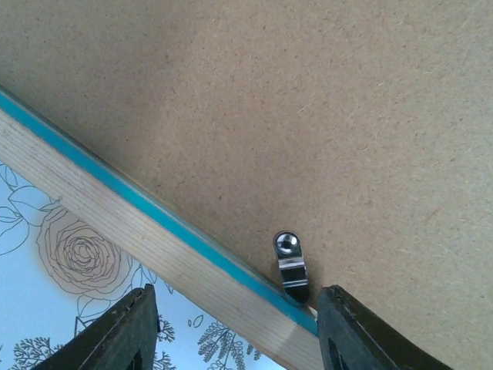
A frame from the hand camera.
Taken left-right from the claw, the metal clip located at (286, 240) is located 15 mm to the right.
In the gripper's forward direction, the gap from the tips to the metal clip measures 12 mm.
